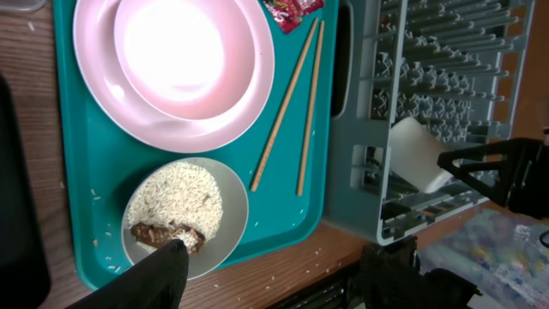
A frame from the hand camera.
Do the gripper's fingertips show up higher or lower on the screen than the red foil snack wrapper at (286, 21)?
Lower
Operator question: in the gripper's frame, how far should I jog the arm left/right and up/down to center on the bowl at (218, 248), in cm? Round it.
Left by 6 centimetres, down by 15 centimetres
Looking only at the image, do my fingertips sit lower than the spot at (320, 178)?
Yes
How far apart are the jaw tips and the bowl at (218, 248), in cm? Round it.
Approximately 22 centimetres
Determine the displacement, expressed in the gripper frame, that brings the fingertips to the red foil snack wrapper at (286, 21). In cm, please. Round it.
Right by 1 centimetre, up by 7 centimetres, forward by 29 centimetres
